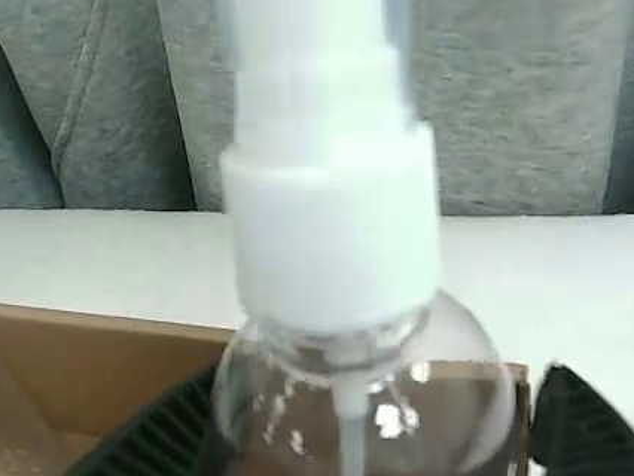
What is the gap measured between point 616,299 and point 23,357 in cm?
20.6

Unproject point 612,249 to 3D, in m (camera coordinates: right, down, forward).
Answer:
(0.118, 0.005, 0.269)

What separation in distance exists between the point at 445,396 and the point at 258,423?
1.14 inches

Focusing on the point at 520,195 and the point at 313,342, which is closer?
the point at 313,342

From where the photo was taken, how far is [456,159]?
280mm

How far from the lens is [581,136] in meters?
0.276

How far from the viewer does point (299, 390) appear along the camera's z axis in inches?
3.84

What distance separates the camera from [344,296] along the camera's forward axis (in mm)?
90

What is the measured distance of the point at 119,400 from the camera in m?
0.212

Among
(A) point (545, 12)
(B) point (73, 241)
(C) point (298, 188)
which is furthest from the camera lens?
(B) point (73, 241)

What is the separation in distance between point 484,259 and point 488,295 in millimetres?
21

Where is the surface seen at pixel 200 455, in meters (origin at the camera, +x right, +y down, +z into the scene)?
(-0.017, 0.032, 0.098)

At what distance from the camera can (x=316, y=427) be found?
0.320ft

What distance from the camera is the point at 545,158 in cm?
28.0

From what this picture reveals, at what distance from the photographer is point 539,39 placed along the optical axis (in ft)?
0.802

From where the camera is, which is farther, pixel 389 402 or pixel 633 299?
pixel 633 299

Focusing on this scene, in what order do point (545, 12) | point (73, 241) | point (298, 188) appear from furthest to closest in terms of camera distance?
point (73, 241) → point (545, 12) → point (298, 188)

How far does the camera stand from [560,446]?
0.320ft

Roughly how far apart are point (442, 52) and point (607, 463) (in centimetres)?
18.7

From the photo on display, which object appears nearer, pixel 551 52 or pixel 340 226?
pixel 340 226

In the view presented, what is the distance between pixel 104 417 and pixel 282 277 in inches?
6.01

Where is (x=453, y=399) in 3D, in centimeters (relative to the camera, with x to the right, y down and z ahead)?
(2.1, 2.4, 10.1)
